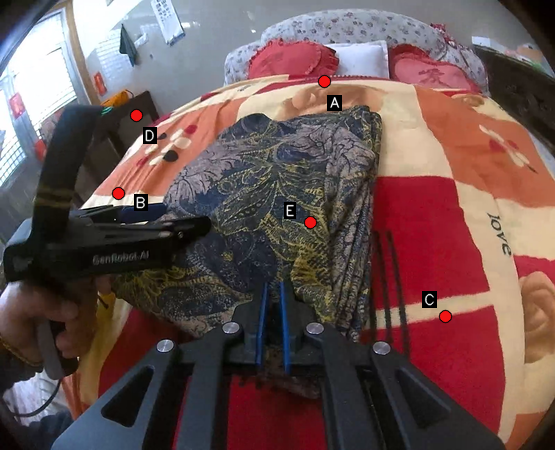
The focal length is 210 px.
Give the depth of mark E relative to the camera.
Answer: Approx. 0.123m
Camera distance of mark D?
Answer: Approx. 1.359m
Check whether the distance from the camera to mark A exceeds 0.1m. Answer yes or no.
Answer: Yes
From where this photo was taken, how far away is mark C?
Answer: Approx. 0.091m
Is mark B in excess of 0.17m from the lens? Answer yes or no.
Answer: Yes
